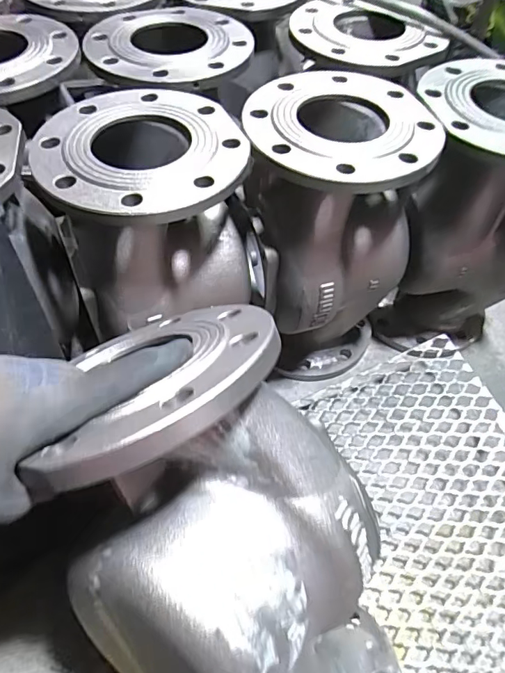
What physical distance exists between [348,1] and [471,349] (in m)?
0.550

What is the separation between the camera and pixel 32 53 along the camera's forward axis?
0.589 m

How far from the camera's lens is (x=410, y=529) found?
0.608 meters

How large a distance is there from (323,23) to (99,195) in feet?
1.447

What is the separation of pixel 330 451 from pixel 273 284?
10.17 inches

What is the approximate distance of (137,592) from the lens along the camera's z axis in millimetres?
301

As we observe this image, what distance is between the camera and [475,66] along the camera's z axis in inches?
23.38

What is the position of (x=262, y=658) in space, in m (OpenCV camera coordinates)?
(0.006, 0.198, 0.301)

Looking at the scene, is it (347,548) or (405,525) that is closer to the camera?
(347,548)

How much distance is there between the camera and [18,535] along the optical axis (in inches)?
20.71

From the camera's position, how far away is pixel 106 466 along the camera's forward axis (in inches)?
9.84

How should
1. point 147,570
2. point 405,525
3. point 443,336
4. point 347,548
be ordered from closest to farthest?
point 147,570, point 347,548, point 405,525, point 443,336

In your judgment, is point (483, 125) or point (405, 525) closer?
point (483, 125)

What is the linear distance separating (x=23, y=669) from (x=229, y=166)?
0.578 meters

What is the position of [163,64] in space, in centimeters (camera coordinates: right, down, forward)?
(-10.6, -32.4, 58.3)

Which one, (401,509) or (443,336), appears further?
(443,336)

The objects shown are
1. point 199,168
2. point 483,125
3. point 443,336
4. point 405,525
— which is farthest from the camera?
point 443,336

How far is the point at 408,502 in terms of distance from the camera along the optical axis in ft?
2.045

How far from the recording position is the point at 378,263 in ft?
2.037

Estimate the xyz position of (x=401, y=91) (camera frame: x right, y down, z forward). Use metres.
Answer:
(0.171, -0.282, 0.563)

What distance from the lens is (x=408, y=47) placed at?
62.7 cm

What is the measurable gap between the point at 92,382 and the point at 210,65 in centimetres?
47.3

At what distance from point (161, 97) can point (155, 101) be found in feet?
0.035
